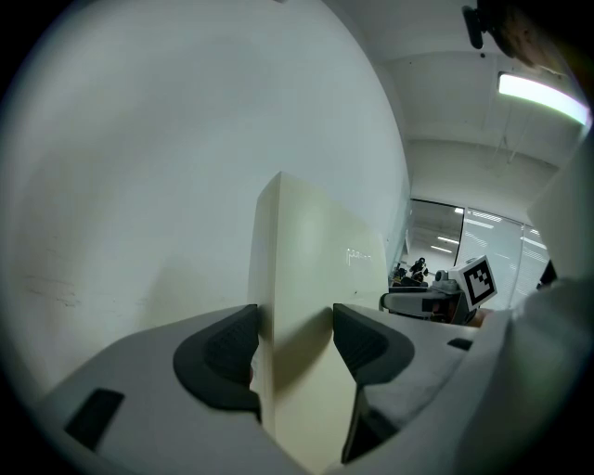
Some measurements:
Question: How far does point 353,194 lie from the point of view of this shot in cm?
Answer: Looks like 63.9cm.

Question: Camera-to-point 385,226 range in cm?
Answer: Maybe 119.8cm.

Question: From the camera's point of view, is point 202,318 or point 296,346 farther away?
Answer: Probably point 296,346.

